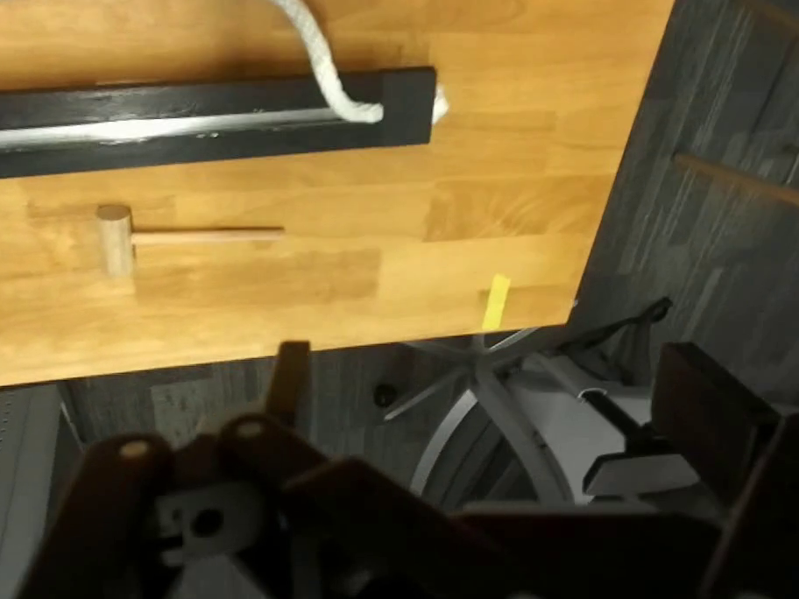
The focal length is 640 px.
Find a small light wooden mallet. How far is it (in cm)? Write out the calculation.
Location: (121, 238)
Opposite edges: (100, 240), (272, 240)
Size in the image = 272 - 100 = 172 px
Real size ≈ 16.8 cm
Depth = focal length * real size / size in the image = 640 * 16.8 / 172 = 62.5 cm
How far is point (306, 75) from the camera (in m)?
0.537
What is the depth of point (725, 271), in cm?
196.3
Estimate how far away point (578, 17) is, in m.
0.617
